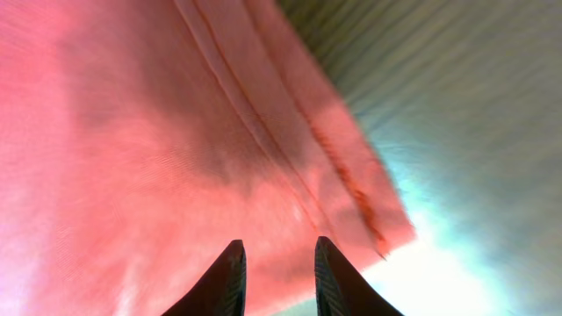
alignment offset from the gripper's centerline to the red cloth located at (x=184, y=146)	Left 3.5cm, then up 3.1cm.
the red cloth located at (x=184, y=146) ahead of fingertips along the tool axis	2.5cm.
